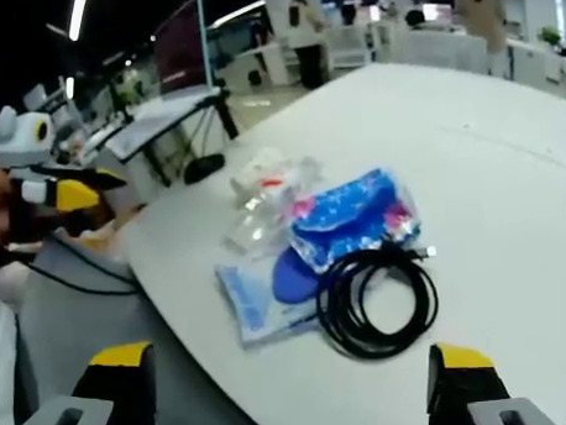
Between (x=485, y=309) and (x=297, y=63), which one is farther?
(x=297, y=63)

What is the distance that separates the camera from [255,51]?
3854 millimetres

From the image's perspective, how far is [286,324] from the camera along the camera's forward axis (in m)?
0.229

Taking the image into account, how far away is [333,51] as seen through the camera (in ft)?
8.753

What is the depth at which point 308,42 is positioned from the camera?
285.9 centimetres

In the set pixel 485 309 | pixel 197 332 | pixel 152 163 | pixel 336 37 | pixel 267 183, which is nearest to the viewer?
pixel 485 309

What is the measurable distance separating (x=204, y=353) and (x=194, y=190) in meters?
0.343

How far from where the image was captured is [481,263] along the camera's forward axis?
216mm

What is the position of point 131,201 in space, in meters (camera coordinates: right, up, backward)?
(-1.057, 0.089, -1.615)

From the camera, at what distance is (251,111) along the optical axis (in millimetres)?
3303

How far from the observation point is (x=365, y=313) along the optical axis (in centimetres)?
20.5

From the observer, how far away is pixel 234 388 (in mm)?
199

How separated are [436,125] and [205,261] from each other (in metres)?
0.500

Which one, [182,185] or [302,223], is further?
[182,185]

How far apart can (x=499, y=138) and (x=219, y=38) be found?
16.842 ft

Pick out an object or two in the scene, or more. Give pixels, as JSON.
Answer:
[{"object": "coiled black cable", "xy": [377, 298]}]

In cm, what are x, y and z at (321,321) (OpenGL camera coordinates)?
(3.5, -9.8, -22.0)

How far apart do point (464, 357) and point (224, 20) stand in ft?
17.696
